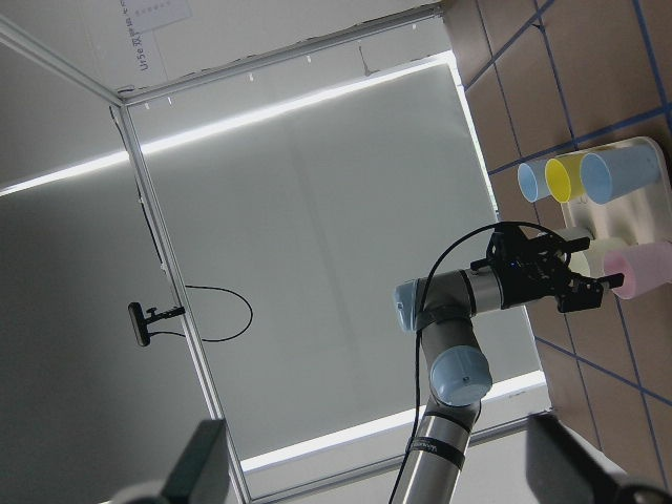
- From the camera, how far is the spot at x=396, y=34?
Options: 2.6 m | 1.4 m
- 1.4 m
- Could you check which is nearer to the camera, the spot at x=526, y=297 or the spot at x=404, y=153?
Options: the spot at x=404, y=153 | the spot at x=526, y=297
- the spot at x=526, y=297
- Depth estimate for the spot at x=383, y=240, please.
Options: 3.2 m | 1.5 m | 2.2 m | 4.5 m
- 2.2 m
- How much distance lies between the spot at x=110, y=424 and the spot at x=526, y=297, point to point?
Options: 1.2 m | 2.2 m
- 2.2 m
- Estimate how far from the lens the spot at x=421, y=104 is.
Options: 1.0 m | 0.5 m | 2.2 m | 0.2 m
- 2.2 m
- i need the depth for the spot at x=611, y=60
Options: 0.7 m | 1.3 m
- 0.7 m
